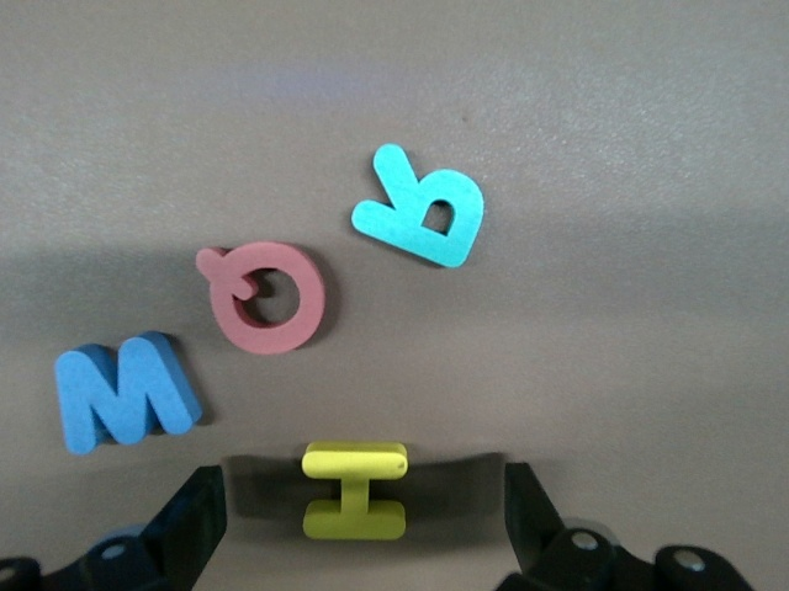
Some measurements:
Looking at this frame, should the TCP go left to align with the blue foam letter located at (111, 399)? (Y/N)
Y.
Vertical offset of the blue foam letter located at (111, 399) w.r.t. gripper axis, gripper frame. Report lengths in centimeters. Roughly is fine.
Up by 3 cm.
